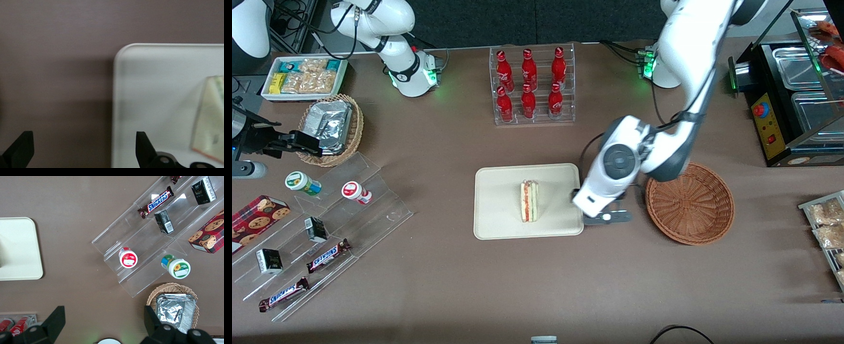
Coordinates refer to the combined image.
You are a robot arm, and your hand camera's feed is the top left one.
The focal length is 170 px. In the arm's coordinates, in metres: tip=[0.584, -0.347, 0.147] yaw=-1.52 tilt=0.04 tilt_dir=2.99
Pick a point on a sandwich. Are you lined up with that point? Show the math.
Sandwich: at (219, 125)
Going straight down, the gripper lands at: (92, 90)
Offset right in the image: about 0.215 m
Offset up in the image: about -0.058 m
Image right, in the arm's axes = (cos(yaw), sin(yaw)) = (cos(-1.52), sin(-1.52)) = (0.051, -0.999)
Image up, in the arm's axes = (-sin(yaw), cos(yaw)) = (0.999, 0.051)
Move = offset right * image right + offset up * image up = 0.215 * (0.051, -0.999) + (-0.058) * (0.999, 0.051) = (-0.047, -0.218) m
Target = tip + move = (0.584, -0.347) + (-0.047, -0.218) = (0.537, -0.565) m
Distance to move = sqrt((-0.047)^2 + (-0.218)^2) = 0.223 m
Lined up (within 0.02 m)? 0.223 >= 0.02, so no
